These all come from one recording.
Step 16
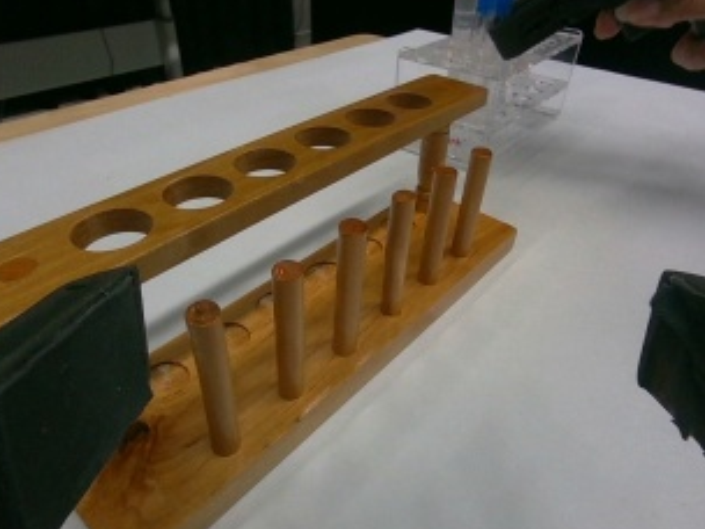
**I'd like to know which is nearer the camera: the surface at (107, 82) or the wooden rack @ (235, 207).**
wooden rack @ (235, 207)

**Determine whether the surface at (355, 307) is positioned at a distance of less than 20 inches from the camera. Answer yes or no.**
Yes.

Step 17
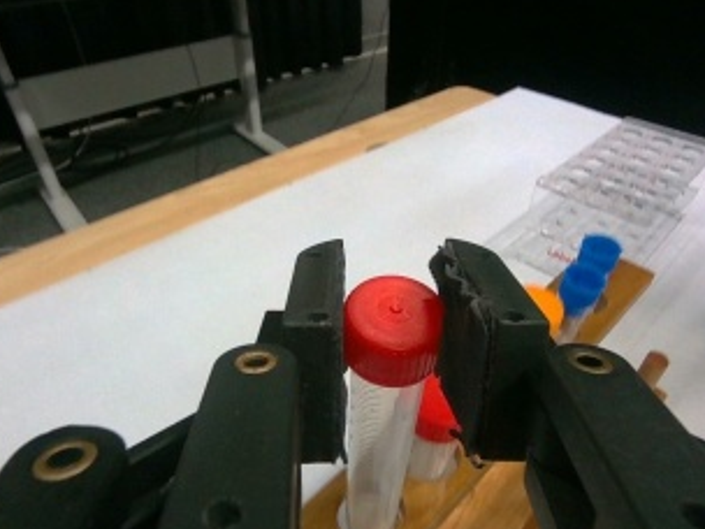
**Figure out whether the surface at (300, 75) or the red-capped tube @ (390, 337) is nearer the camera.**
red-capped tube @ (390, 337)

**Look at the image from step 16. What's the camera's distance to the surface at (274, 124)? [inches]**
17.0

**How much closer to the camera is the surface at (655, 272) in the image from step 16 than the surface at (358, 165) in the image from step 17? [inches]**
10.0

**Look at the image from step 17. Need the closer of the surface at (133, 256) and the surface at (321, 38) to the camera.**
surface at (133, 256)

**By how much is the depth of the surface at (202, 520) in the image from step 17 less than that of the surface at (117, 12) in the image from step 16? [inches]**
64.9

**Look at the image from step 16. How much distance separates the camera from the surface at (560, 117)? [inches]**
18.2

